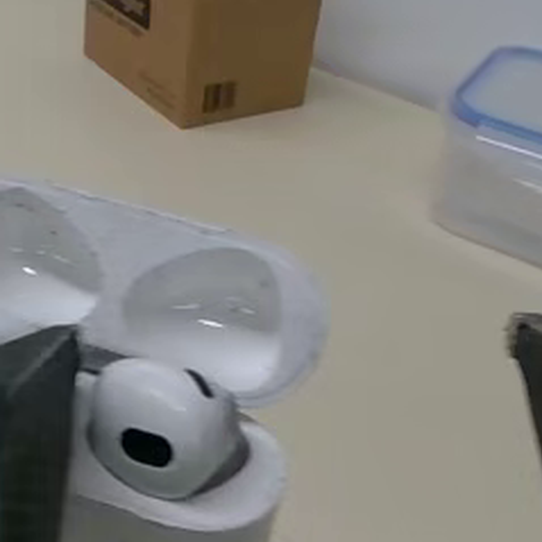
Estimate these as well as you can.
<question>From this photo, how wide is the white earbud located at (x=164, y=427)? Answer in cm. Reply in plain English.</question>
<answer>The real width of the white earbud located at (x=164, y=427) is roughly 1.6 centimeters.</answer>
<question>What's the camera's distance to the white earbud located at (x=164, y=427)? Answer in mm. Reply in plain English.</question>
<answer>The white earbud located at (x=164, y=427) appears at a camera distance of 93 millimeters.</answer>
